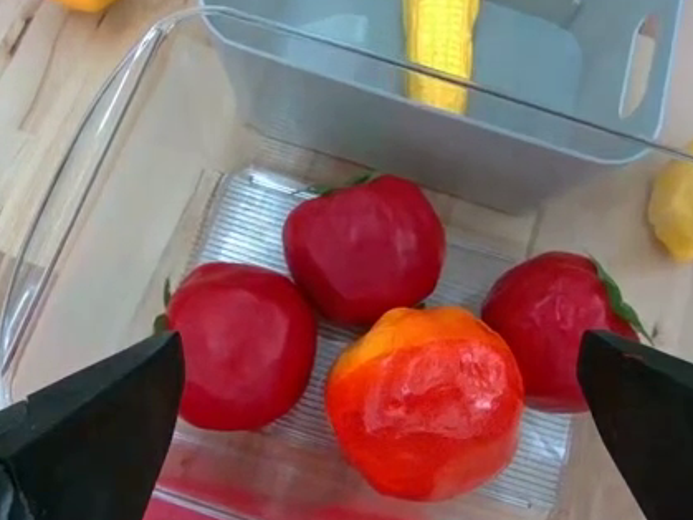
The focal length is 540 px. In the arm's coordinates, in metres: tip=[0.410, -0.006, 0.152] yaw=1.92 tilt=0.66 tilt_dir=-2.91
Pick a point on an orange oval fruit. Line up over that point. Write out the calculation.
Orange oval fruit: pixel (424, 381)
Where the gripper would land: (339, 392)
Gap right in the picture: about 0.028 m
Gap up in the picture: about 0.003 m
Picture right, in the arm's axes = (cos(yaw), sin(yaw)) = (cos(1.92), sin(1.92)) = (-0.342, 0.940)
Picture up, in the arm's axes = (-sin(yaw), cos(yaw)) = (-0.940, -0.342)
Move = gap right * picture right + gap up * picture up = 0.028 * (-0.342, 0.940) + 0.003 * (-0.940, -0.342) = (-0.012, 0.025) m
New position = tip + move = (0.410, -0.006) + (-0.012, 0.025) = (0.398, 0.019) m
Length of the move = sqrt((-0.012)^2 + 0.025^2) = 0.028 m
Lined up before the move (within 0.02 m)? 0.028 >= 0.02, so no
